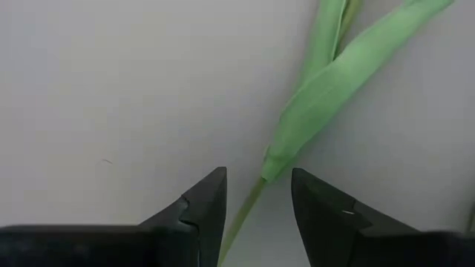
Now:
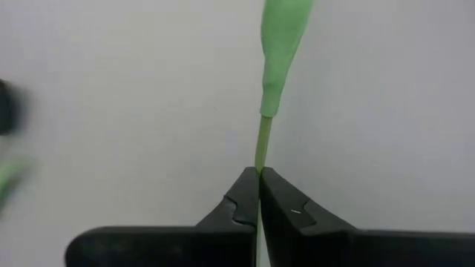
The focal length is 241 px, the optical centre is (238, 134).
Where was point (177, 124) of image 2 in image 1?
[55, 181]
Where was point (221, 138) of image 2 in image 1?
[105, 180]
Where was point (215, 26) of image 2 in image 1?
[46, 50]
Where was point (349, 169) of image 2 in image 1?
[252, 169]
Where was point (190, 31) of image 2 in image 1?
[21, 66]
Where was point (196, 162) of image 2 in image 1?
[91, 215]
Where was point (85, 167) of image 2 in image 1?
out of view
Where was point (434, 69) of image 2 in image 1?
[306, 15]
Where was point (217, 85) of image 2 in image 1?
[77, 121]
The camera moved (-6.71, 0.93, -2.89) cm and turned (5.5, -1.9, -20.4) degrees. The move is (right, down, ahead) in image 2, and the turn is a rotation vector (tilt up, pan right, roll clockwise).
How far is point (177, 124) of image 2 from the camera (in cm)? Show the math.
Match in image 1: (55, 181)
Lens distortion: small
With the camera's turn undone = (55, 181) rotated by (-5.5, 1.9, 20.4) degrees = (57, 138)
Parallax in x = 57 - 177 = -120 px
Pixels from centre = 57 - 238 = -181 px
Depth = (focal length · move right - pixels from centre · move ahead) / parallax = (241 · (-6.71) - (-181) · (-2.89)) / (-120) = (-1617.11 - 523.09) / (-120) = -2140.2 / (-120) = 17.8 cm
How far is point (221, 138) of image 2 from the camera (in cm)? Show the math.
Match in image 1: (105, 180)
Lens distortion: small
With the camera's turn undone = (105, 180) rotated by (-5.5, 1.9, 20.4) degrees = (102, 155)
Parallax in x = 102 - 221 = -119 px
Pixels from centre = 102 - 238 = -136 px
Depth = (focal length · move right - pixels from centre · move ahead) / parallax = (241 · (-6.71) - (-136) · (-2.89)) / (-119) = (-1617.11 - 393.04) / (-119) = -2010.15 / (-119) = 16.9 cm
